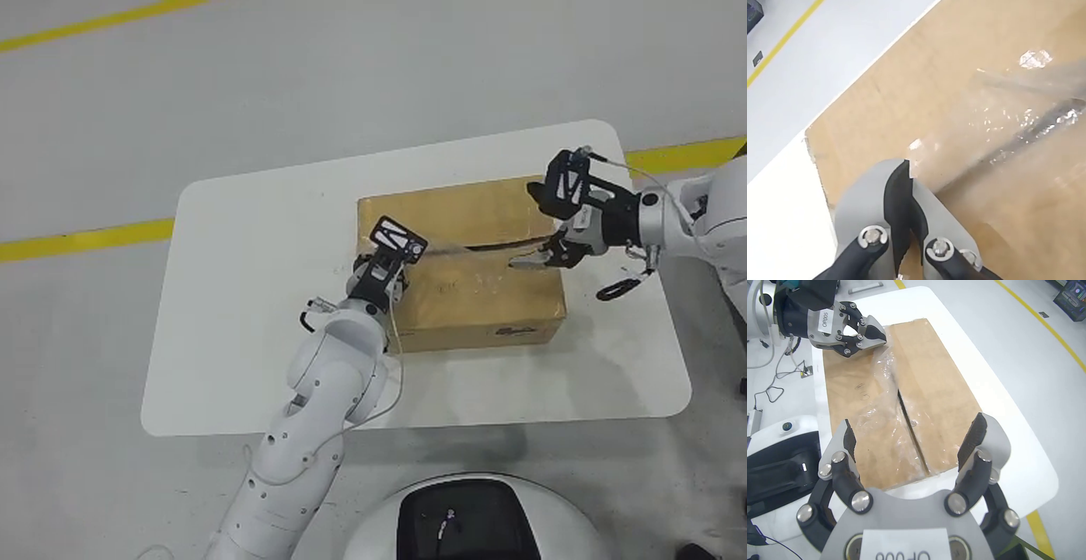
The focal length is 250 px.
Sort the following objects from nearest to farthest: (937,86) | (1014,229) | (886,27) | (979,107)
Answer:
1. (1014,229)
2. (979,107)
3. (937,86)
4. (886,27)

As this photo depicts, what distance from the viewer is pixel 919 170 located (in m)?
0.144

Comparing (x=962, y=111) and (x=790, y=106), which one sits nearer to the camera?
(x=962, y=111)

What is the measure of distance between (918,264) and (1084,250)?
7.4 centimetres

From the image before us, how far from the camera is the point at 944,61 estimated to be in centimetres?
17.0

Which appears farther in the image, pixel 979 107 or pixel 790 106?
pixel 790 106

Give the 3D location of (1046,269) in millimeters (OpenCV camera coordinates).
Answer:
(55, 54, 99)

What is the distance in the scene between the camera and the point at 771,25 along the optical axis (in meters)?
2.222

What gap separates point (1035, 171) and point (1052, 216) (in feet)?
0.070

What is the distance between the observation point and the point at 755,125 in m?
1.759

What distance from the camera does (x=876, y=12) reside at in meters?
1.594

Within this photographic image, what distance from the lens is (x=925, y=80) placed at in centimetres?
17.1

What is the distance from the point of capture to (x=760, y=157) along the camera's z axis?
159.6 centimetres

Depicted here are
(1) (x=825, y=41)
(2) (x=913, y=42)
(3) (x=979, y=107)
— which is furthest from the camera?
(1) (x=825, y=41)

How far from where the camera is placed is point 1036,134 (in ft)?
0.397

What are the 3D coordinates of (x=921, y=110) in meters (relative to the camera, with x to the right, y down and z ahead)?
(0.003, -0.018, 0.163)

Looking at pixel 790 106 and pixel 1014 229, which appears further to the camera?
pixel 790 106

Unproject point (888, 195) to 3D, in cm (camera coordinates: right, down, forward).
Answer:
(-1.0, 2.1, 9.2)

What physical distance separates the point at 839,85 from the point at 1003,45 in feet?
4.755

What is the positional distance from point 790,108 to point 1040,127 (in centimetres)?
175.9

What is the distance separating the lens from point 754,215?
45.6 cm

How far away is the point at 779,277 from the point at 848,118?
1.133ft

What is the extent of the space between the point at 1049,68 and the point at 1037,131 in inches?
1.36
